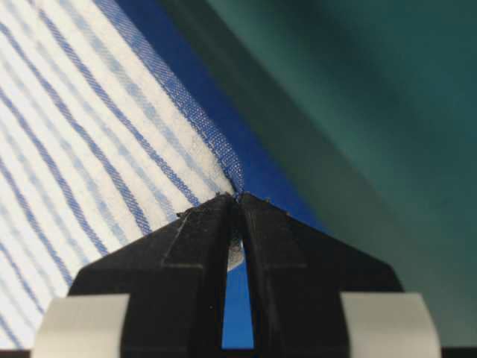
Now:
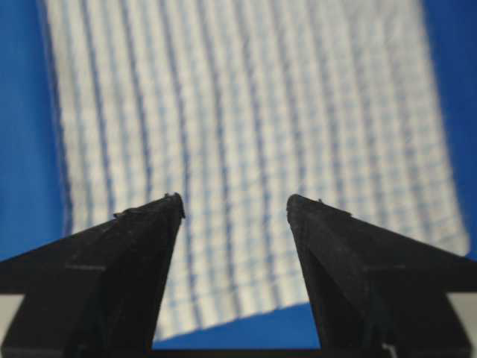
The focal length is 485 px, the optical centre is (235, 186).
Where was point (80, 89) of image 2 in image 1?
out of view
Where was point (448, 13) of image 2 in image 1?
out of view
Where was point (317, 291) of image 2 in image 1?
on the gripper
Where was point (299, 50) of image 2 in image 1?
out of view
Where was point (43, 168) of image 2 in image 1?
out of view
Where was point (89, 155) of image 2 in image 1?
out of view
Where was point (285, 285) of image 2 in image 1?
out of view
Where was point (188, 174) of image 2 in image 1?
out of view
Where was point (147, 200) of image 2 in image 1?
out of view
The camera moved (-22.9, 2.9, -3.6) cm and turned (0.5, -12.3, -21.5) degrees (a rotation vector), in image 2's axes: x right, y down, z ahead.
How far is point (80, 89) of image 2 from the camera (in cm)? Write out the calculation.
Match in image 1: out of view, so can't triangulate
Depth ~ 33.1 cm
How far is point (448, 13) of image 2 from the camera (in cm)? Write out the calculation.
Match in image 1: out of view, so can't triangulate
Depth ~ 36.5 cm
